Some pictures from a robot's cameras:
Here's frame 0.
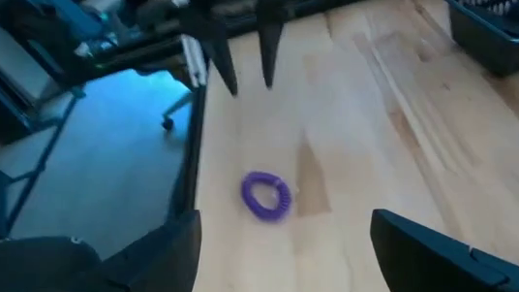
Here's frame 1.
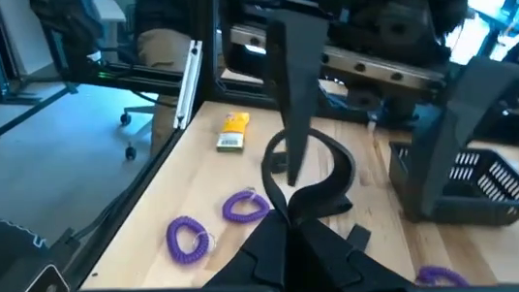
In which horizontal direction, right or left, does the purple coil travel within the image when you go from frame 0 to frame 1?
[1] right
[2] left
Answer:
[2] left
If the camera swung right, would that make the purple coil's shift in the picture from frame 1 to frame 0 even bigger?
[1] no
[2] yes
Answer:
[1] no
